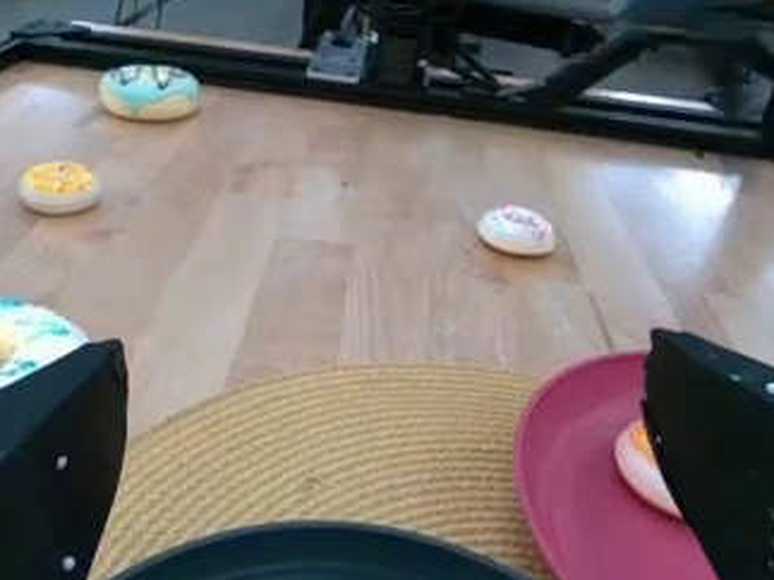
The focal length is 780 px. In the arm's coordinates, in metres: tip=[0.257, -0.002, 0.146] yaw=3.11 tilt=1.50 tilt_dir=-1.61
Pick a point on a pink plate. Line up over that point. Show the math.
Pink plate: at (624, 557)
Going straight down, the gripper lands: below the picture
Offset right in the picture ≈ 0.121 m
Offset up in the picture ≈ 0.113 m
Picture right, in the arm's axes = (cos(yaw), sin(yaw)) = (cos(3.11), sin(3.11)) = (-1.000, 0.032)
Picture up, in the arm's axes = (-sin(yaw), cos(yaw)) = (-0.032, -1.000)
Move = offset right × picture right + offset up × picture up = 0.121 × (-1.000, 0.032) + 0.113 × (-0.032, -1.000) = (-0.125, -0.109) m
Target = tip + move = (0.257, -0.002) + (-0.125, -0.109) = (0.132, -0.111) m
Distance to move = √((-0.125)² + (-0.109)²) = 0.166 m
Lined up before moving (within 0.02 m)? 0.166 ≥ 0.02, so no
